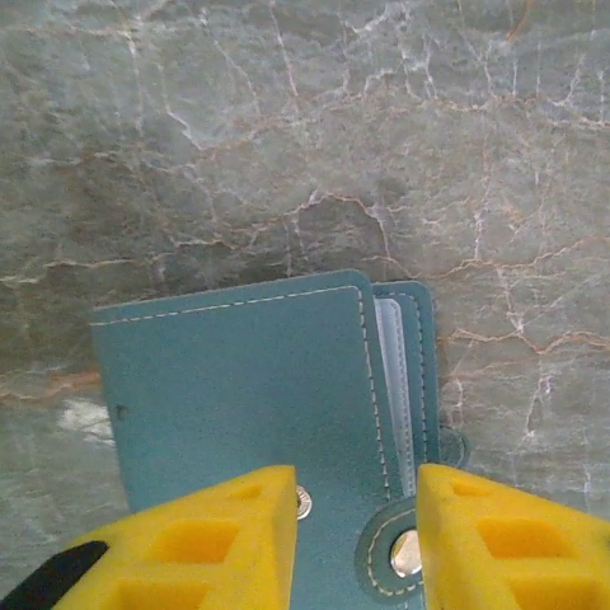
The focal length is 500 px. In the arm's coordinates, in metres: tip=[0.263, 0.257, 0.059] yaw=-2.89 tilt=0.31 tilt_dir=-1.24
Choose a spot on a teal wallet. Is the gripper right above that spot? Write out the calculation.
Teal wallet: at (309, 371)
Going straight down, the gripper lands at: (359, 442)
Error right in the picture ~ -0.011 m
Error up in the picture ~ 0.016 m
Picture right, in the arm's axes = (cos(yaw), sin(yaw)) = (cos(-2.89), sin(-2.89)) = (-0.969, -0.249)
Picture up, in the arm's axes = (-sin(yaw), cos(yaw)) = (0.249, -0.969)
Move = error right * picture right + error up * picture up = -0.011 * (-0.969, -0.249) + 0.016 * (0.249, -0.969) = (0.015, -0.013) m
New position = tip + move = (0.263, 0.257) + (0.015, -0.013) = (0.278, 0.244) m
Distance to move = sqrt(0.015**2 + (-0.013)**2) = 0.01985 m
Lined up (within 0.02 m)? 0.01985 < 0.02, so yes
